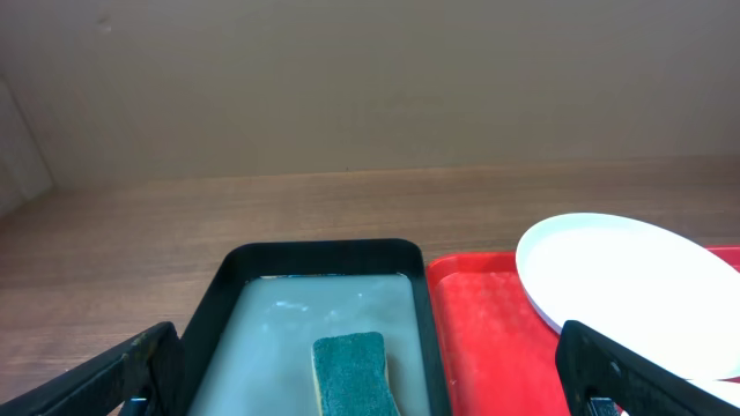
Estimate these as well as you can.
For the TCP to aim directly at the green sponge at pixel [350, 371], the required in-plane correction is 0.013 meters to the left and 0.138 meters down.
The side offset from the fingertips to the white plate at pixel [615, 275] works out to 0.237 meters to the right.
The fingertips would draw even with the white plate at pixel [615, 275] after a forward move of 0.225 meters.
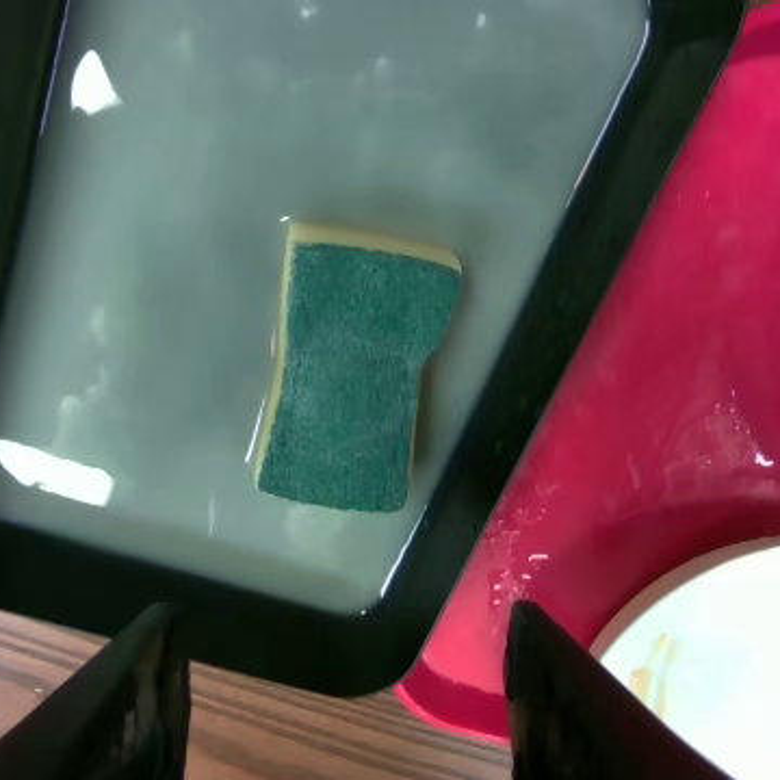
For the TCP to aim directly at the sponge at pixel [369, 300], the required in-plane correction is 0.007 meters to the right and 0.002 meters up.
The fingertips would draw even with the sponge at pixel [369, 300] after a forward move of 0.136 meters.
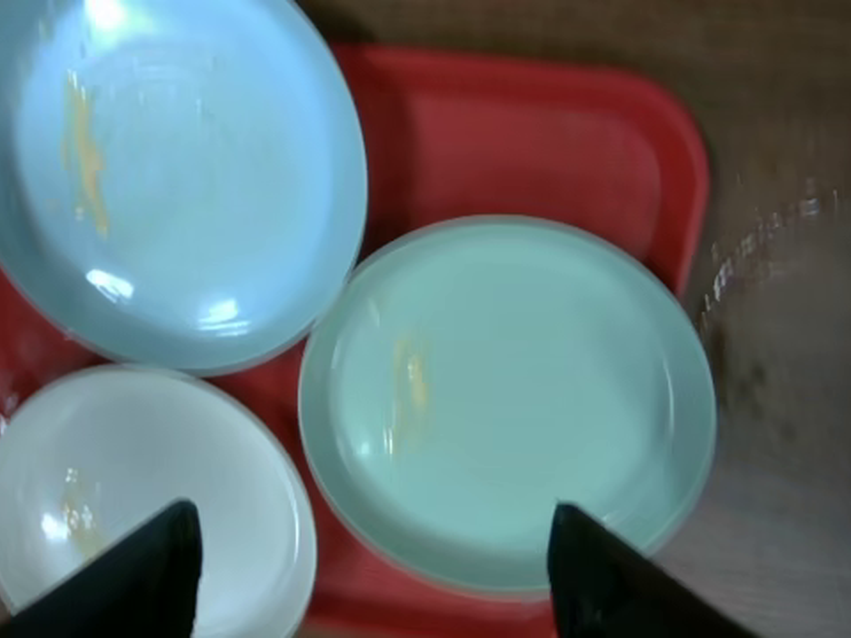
For the TCP to aim directly at the red tray at pixel [504, 135], the required in-plane correction is 0.057 meters to the right and 0.038 meters up.
The fingertips would draw even with the red tray at pixel [504, 135] after a forward move of 0.196 meters.
